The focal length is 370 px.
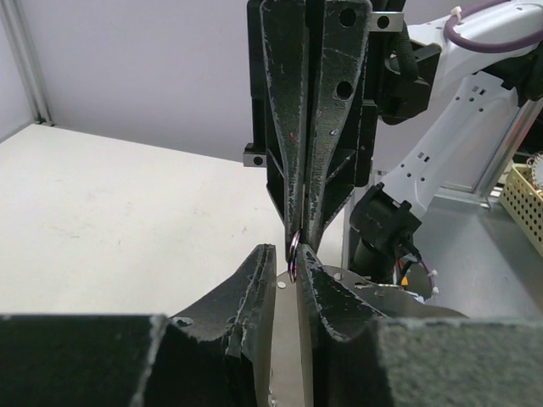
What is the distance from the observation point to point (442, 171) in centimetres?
46.8

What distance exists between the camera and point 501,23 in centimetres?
35.0

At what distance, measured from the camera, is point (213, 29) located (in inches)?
27.45

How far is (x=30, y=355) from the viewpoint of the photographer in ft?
0.107

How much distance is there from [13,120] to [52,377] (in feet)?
3.139

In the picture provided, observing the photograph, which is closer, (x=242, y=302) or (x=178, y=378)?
(x=178, y=378)

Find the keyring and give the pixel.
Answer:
[293,252]

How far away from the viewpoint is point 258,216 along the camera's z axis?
2.107 feet

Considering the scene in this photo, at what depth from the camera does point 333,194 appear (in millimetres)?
184

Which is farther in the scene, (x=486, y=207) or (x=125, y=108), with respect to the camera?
(x=125, y=108)

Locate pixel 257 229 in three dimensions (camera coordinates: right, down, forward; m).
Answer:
(-0.023, 0.043, 0.617)

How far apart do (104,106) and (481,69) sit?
75.1 centimetres

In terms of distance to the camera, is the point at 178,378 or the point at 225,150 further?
the point at 225,150

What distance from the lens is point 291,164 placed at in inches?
6.27

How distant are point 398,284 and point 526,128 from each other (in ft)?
1.272

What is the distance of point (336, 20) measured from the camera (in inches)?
6.55

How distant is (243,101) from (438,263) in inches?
19.14

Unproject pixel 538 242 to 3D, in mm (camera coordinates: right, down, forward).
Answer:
(470, 69, 621)
